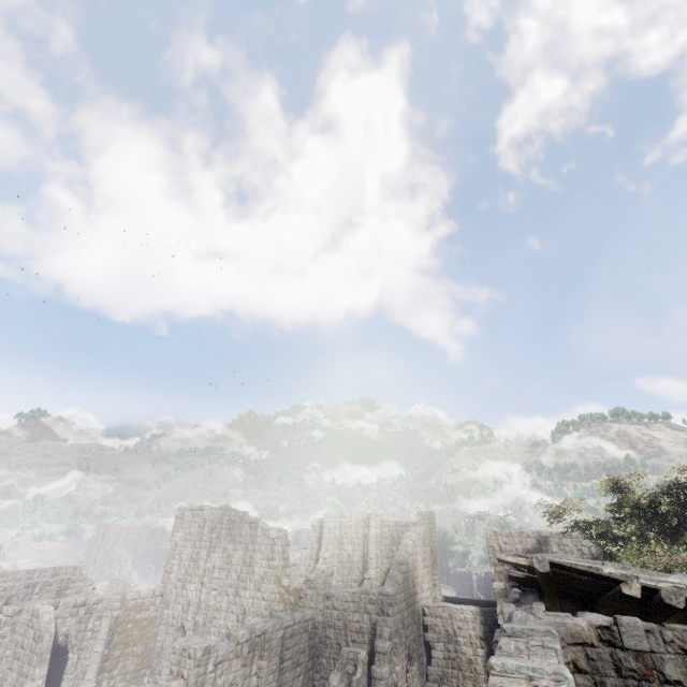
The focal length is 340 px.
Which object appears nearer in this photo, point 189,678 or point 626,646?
point 626,646

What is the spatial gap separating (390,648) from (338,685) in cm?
466

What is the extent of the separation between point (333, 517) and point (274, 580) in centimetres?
971

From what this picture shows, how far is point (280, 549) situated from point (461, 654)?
44.5 ft

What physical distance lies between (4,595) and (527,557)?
31.4 meters

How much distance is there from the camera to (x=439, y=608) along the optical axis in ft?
77.5

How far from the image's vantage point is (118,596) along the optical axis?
24.7 m

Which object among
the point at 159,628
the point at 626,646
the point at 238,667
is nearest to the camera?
the point at 626,646

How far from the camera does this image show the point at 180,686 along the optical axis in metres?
13.5

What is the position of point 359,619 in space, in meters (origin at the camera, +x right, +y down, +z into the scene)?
(0.94, 16.66, 20.70)

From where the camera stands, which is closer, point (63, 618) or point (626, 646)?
point (626, 646)

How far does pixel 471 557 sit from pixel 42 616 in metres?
59.9

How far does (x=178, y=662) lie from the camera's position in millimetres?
14062

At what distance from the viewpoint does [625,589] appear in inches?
276

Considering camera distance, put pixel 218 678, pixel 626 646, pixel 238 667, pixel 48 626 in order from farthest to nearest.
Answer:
pixel 48 626
pixel 238 667
pixel 218 678
pixel 626 646

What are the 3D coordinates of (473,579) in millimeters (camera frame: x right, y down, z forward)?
(19412, 35069, 51125)

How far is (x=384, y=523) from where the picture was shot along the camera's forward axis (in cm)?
3138

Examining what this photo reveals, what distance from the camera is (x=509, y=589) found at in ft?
70.3

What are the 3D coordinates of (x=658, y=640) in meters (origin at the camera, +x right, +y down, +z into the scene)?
(5.63, 5.31, 6.14)

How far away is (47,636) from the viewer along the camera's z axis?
19.1 meters

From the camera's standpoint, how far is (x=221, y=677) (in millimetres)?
15133

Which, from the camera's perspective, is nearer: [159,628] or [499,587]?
[499,587]

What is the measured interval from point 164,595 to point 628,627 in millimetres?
32502
